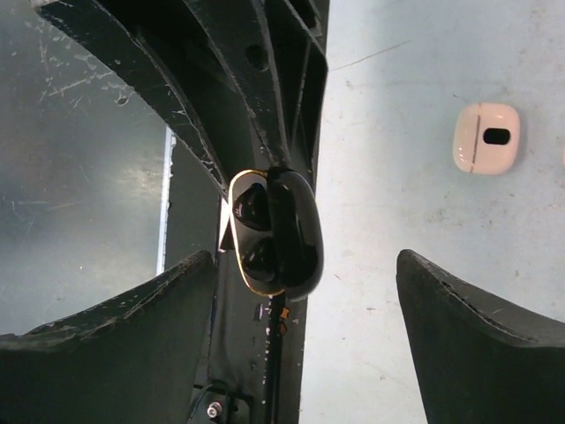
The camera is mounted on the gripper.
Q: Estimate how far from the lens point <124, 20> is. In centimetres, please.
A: It's 12.2 centimetres away.
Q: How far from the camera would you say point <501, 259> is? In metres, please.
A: It's roughly 0.285 metres from the lens.
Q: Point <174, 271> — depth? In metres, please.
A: The camera is 0.121 metres from point <174, 271>.
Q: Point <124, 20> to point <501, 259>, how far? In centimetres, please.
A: It's about 29.1 centimetres.
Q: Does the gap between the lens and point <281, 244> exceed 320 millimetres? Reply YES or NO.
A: NO
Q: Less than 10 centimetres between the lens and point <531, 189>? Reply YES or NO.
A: NO
